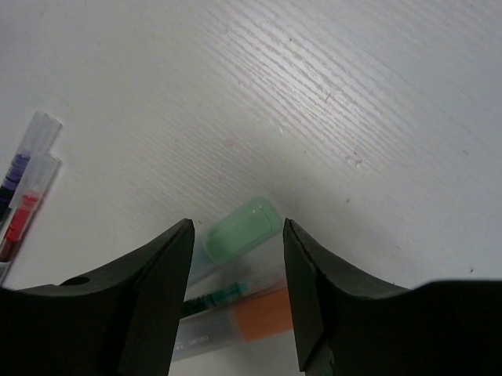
* **the red pen offset from the jaw tips along pointing direction:** 0.055 meters.
* **the pale green marker @ (x=255, y=222) offset from the jaw tips along pointing direction:** 0.021 meters.
* **the red pen left/right of gripper:** Left.
